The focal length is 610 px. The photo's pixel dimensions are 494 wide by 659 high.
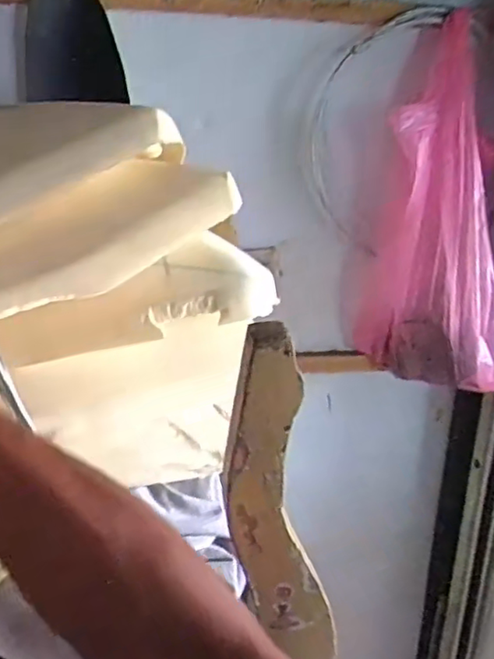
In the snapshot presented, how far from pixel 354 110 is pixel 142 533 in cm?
69.3

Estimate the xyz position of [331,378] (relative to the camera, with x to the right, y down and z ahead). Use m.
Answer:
(0.151, 0.088, 1.094)

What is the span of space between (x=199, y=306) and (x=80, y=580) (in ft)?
0.920

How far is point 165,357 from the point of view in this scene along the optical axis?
56.2 cm

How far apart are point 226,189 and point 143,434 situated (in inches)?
9.47

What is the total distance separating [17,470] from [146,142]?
0.331 meters

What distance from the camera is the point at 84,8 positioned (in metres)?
0.780

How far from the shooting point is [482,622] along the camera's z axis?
3.701ft

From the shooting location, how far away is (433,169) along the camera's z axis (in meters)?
0.835

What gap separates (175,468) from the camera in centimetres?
58.8

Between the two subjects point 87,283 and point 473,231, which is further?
point 473,231

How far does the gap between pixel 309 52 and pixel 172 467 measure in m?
0.603

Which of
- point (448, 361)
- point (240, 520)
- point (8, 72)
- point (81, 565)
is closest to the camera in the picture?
point (81, 565)

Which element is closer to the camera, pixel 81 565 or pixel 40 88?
pixel 81 565

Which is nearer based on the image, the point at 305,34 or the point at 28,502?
the point at 28,502

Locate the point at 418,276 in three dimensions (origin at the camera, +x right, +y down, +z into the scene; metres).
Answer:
(0.246, -0.077, 0.882)

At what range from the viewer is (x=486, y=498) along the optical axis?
39.65 inches

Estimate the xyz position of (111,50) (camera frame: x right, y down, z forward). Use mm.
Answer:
(-177, -363, 798)

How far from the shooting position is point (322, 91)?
863 millimetres

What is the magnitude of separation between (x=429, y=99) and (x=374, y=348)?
0.380 m

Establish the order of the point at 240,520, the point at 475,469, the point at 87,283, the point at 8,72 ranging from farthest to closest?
1. the point at 475,469
2. the point at 8,72
3. the point at 87,283
4. the point at 240,520

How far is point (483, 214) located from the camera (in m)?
0.843

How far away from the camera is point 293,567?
41.7 centimetres
